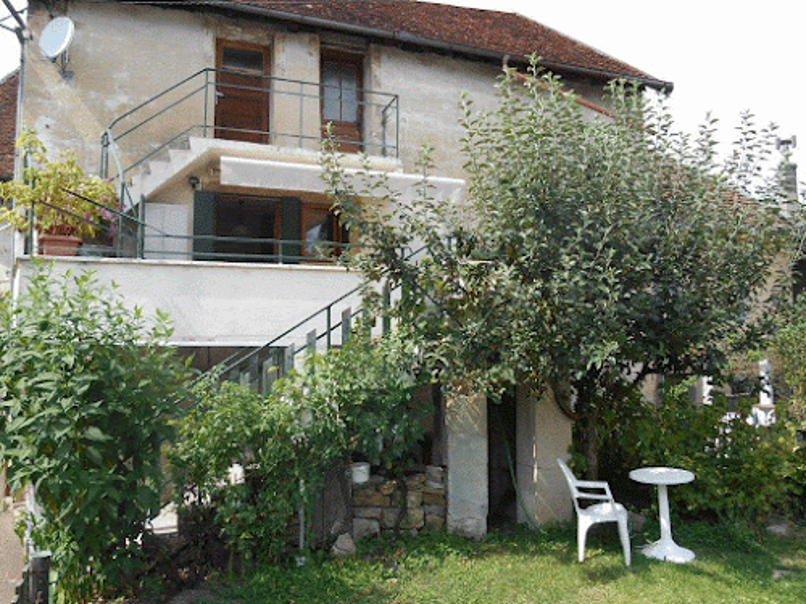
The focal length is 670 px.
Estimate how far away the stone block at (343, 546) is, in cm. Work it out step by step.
Edge pixels: (331, 548), (356, 548)
Real size ≈ 30.3 cm
Size in pixels = 356 - 331 = 25 px
Depth = focal length * real size / size in pixels = 670 * 30.3 / 25 = 812.0 cm
